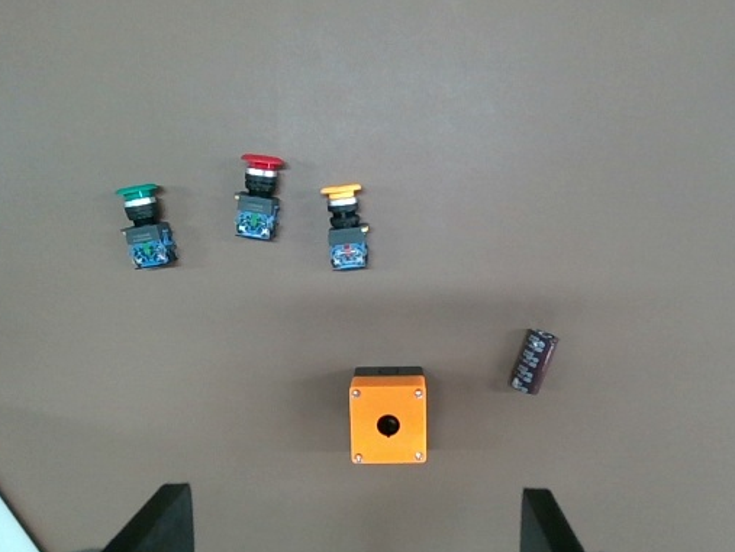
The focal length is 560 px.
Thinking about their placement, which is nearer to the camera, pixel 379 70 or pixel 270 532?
pixel 379 70

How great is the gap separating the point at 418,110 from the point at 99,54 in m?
0.305

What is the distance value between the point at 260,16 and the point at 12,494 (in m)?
0.573

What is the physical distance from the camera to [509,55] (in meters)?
0.525

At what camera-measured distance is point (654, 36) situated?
1.688 ft

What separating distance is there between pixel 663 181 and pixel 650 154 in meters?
0.030

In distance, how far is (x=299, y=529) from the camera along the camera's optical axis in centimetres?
61.8

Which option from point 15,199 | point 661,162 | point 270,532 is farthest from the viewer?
point 270,532

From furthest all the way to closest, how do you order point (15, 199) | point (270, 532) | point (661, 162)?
point (270, 532)
point (15, 199)
point (661, 162)

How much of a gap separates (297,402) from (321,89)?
1.036 feet

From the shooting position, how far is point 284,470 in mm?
607

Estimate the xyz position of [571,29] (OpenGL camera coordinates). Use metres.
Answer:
(0.190, 0.229, -0.518)

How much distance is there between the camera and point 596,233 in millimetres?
547

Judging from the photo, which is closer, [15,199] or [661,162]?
[661,162]

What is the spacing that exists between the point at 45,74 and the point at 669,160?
23.74 inches

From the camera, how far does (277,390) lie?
59.2cm

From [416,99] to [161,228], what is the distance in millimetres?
275

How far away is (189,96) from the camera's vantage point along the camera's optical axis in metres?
0.549

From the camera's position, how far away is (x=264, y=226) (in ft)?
1.778

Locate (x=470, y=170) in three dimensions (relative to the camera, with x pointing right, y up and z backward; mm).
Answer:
(100, 102, -544)

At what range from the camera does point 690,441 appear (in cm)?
57.6

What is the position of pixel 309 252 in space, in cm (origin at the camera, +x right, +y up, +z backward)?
(-5.7, 2.3, -56.7)

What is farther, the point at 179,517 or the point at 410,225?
the point at 410,225
